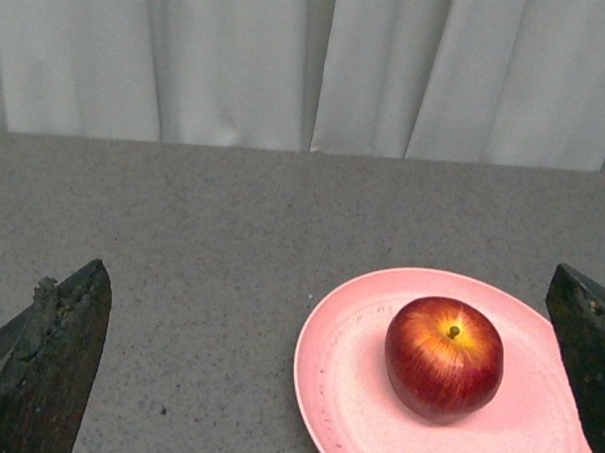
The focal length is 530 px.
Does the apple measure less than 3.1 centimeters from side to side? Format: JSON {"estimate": false}
